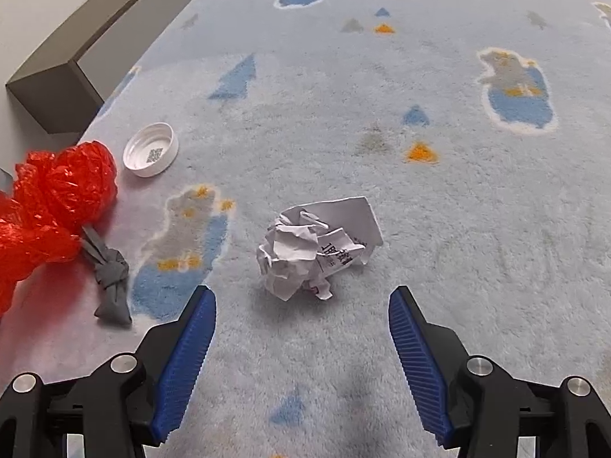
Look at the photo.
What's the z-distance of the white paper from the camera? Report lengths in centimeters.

The white paper sits about 13.9cm away.

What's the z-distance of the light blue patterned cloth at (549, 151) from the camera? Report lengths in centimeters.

The light blue patterned cloth at (549, 151) sits about 16.9cm away.

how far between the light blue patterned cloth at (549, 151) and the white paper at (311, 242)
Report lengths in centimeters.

About 15.1cm apart.

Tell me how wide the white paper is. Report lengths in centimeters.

The white paper: about 5.3cm.

